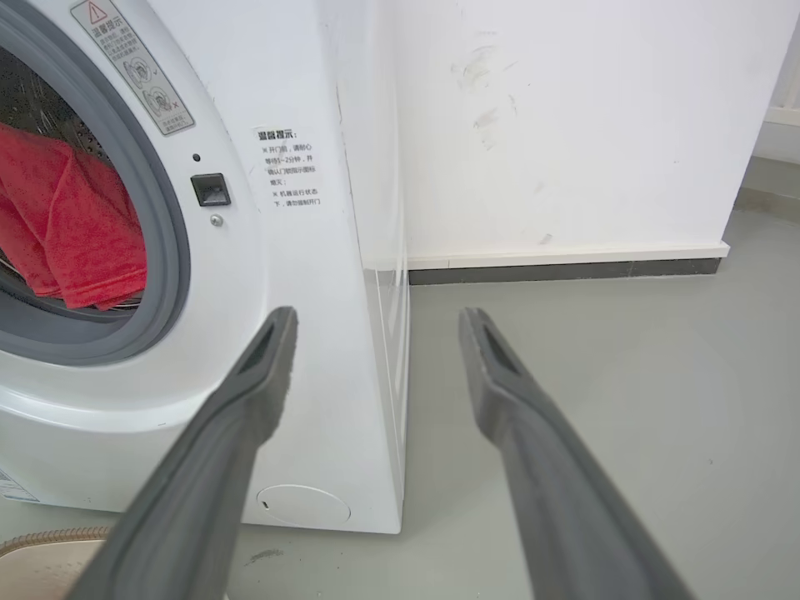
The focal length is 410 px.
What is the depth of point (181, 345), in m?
0.38
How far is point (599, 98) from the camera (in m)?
0.72
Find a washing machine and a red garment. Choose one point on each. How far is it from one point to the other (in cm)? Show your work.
Washing machine: pixel (223, 97), depth: about 22.4 cm
Red garment: pixel (49, 197), depth: about 34.4 cm
Gap across the image: about 19.6 cm
Depth gap = 34.4 - 22.4 = 12.0 cm
Total distance = sqrt(gap across the image^2 + depth gap^2) = sqrt(19.6^2 + 12.0^2) = 23.0 cm
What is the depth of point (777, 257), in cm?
90.2
